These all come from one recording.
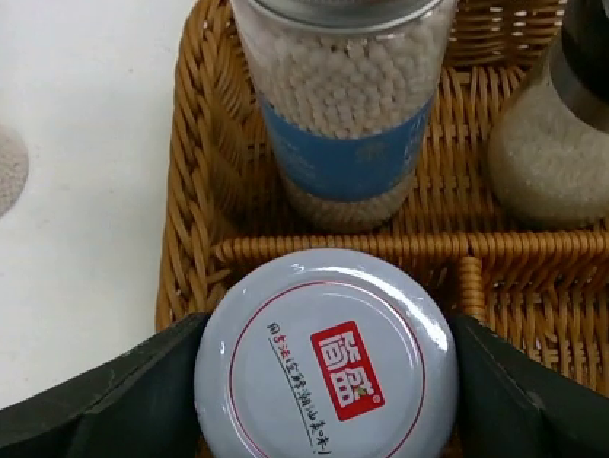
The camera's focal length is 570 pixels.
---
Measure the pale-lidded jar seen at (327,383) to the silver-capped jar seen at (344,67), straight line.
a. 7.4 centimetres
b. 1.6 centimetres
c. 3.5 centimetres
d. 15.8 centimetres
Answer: a
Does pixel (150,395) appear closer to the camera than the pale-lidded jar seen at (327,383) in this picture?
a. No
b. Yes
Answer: b
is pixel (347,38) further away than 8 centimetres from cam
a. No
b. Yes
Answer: b
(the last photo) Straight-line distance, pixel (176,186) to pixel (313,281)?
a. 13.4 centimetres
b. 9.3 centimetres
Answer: b
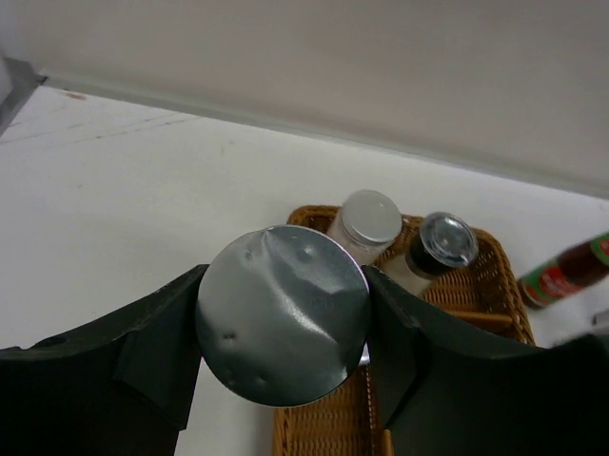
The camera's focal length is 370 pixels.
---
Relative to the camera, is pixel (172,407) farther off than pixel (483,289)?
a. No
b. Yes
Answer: a
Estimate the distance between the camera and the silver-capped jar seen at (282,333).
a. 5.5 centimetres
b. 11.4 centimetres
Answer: b
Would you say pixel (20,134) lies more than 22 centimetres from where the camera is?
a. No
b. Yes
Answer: b
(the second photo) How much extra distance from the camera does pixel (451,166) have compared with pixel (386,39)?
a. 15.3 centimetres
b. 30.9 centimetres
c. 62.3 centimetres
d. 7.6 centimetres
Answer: a
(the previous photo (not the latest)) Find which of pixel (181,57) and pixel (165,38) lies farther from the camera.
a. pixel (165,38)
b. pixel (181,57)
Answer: a
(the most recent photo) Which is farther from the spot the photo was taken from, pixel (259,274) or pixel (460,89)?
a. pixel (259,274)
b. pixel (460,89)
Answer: b
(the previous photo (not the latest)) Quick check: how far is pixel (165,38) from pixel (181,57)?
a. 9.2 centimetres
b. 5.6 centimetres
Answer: a
